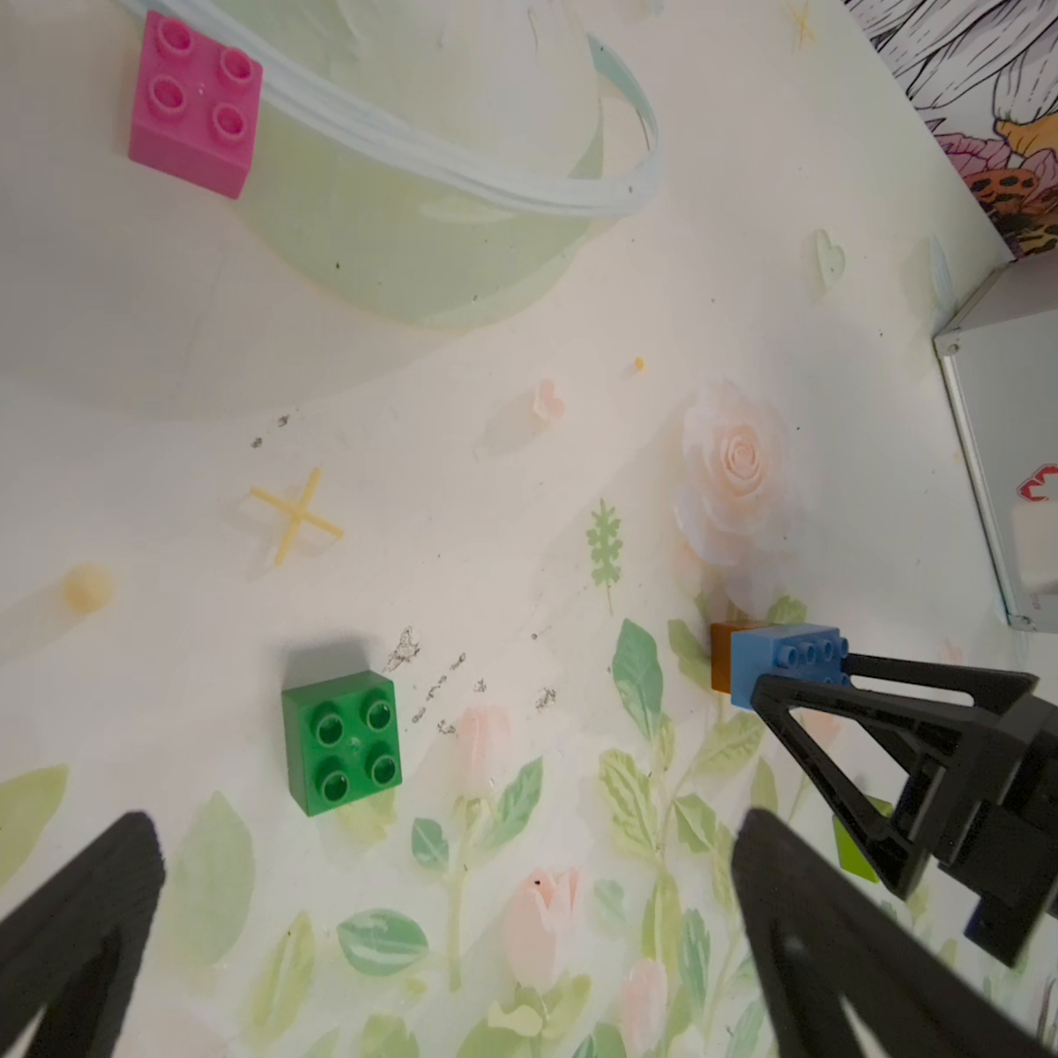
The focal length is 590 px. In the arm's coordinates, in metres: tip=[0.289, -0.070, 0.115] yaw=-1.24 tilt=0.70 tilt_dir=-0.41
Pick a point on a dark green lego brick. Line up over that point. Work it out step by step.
Dark green lego brick: at (339, 714)
Spot straight below the gripper: (290, 696)
Gap right in the image ≈ 0.010 m
Gap up in the image ≈ -0.004 m
Image right, in the arm's axes = (cos(yaw), sin(yaw)) = (cos(-1.24), sin(-1.24)) = (0.325, -0.946)
Image up, in the arm's axes = (-sin(yaw), cos(yaw)) = (0.946, 0.325)
Move = gap right × image right + gap up × image up = 0.010 × (0.325, -0.946) + (-0.004) × (0.946, 0.325) = (-0.001, -0.011) m
New position = tip + move = (0.289, -0.070) + (-0.001, -0.011) = (0.288, -0.081) m
Distance to move = √((-0.001)² + (-0.011)²) = 0.011 m
Lined up to begin with (within 0.02 m)? 0.011 < 0.02, so yes
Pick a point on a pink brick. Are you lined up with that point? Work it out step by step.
Pink brick: at (197, 78)
Spot straight below the gripper: (290, 696)
Gap right in the image ≈ -0.029 m
Gap up in the image ≈ 0.167 m
Image right, in the arm's axes = (cos(yaw), sin(yaw)) = (cos(-1.24), sin(-1.24)) = (0.325, -0.946)
Image up, in the arm's axes = (-sin(yaw), cos(yaw)) = (0.946, 0.325)
Move = gap right × image right + gap up × image up = -0.029 × (0.325, -0.946) + 0.167 × (0.946, 0.325) = (0.149, 0.082) m
New position = tip + move = (0.289, -0.070) + (0.149, 0.082) = (0.438, 0.012) m
Distance to move = √(0.149² + 0.082²) = 0.170 m
Lined up (within 0.02 m)? 0.170 ≥ 0.02, so no
